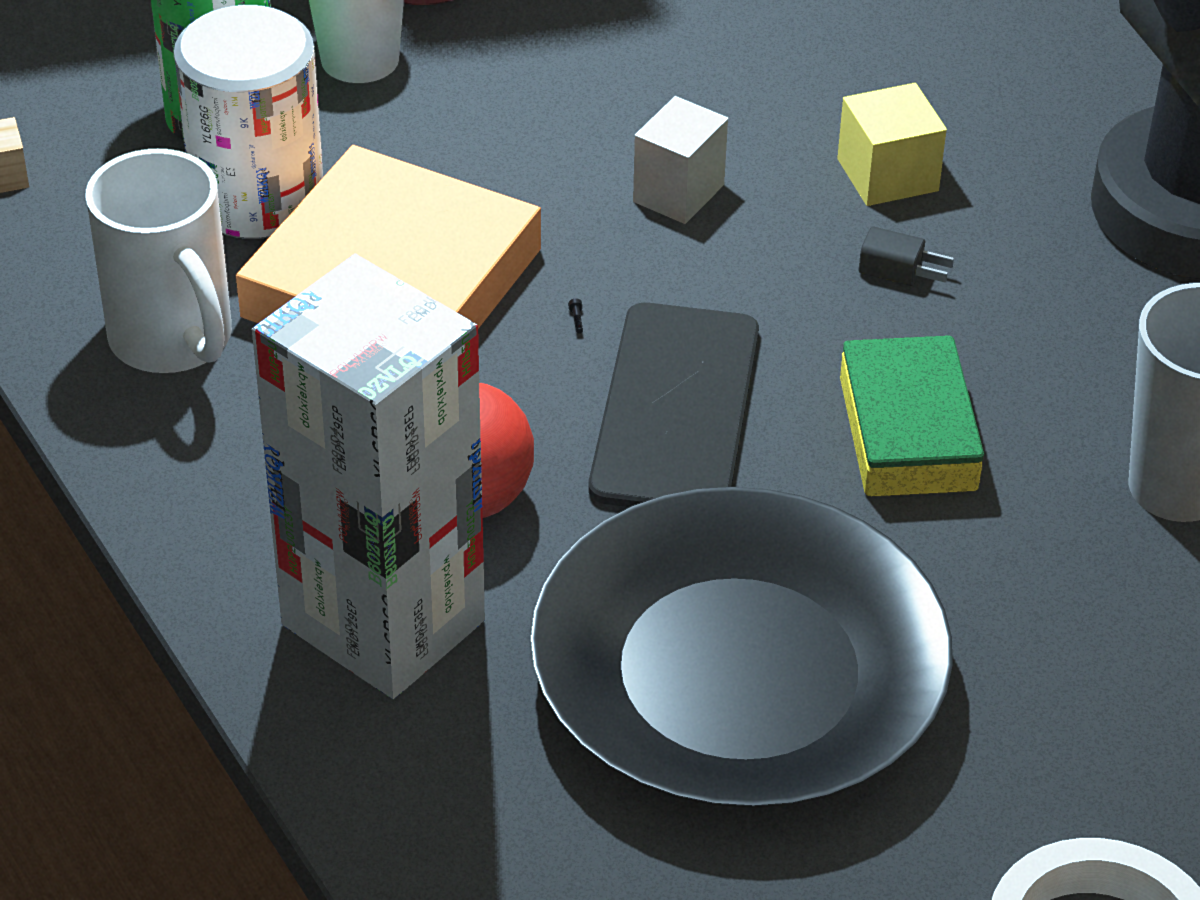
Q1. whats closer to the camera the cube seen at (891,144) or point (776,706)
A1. point (776,706)

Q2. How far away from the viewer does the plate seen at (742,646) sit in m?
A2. 1.33

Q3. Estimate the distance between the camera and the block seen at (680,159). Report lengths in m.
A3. 1.53

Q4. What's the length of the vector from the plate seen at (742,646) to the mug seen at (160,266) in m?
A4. 0.35

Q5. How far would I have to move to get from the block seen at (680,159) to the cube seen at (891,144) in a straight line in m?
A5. 0.12

